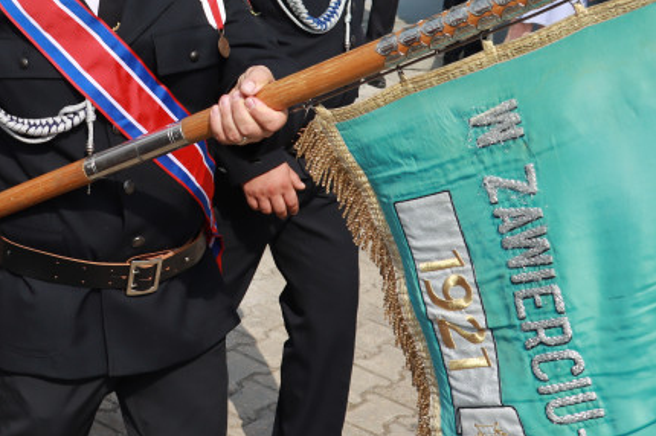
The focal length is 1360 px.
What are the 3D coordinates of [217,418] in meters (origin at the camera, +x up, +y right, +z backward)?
(-0.46, -0.25, -3.14)

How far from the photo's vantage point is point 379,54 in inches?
94.5

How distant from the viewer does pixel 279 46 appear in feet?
12.8

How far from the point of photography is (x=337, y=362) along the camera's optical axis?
3970 millimetres

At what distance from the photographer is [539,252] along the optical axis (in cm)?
223

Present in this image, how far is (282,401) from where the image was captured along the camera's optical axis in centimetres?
404

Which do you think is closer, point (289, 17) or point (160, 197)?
point (160, 197)

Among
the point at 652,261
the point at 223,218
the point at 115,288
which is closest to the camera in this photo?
the point at 652,261

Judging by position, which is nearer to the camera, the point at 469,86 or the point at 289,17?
the point at 469,86

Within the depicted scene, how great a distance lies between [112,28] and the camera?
3011 millimetres

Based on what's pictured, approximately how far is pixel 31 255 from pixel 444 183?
1124 mm

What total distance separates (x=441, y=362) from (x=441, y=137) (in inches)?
15.5

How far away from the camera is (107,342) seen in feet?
9.74

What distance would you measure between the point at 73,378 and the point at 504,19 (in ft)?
4.27

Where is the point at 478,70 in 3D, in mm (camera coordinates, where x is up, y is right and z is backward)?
(243, 245, -2272)

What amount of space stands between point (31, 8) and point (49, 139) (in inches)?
11.6

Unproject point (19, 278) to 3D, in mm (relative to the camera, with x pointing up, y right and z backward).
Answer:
(-139, -699, -3040)

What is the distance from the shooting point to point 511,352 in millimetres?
2307

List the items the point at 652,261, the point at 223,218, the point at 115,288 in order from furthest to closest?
the point at 223,218, the point at 115,288, the point at 652,261

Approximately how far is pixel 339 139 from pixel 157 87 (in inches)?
27.5

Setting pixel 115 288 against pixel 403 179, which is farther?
pixel 115 288

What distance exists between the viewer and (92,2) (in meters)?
3.03

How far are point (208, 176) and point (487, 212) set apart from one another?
1.03m
